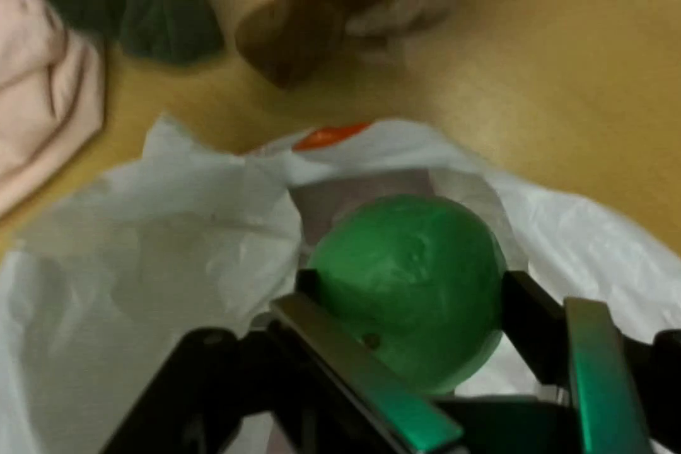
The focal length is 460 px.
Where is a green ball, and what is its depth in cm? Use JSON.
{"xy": [407, 262], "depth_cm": 14.0}
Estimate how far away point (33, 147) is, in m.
0.29
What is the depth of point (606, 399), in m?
0.08
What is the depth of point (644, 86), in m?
0.30
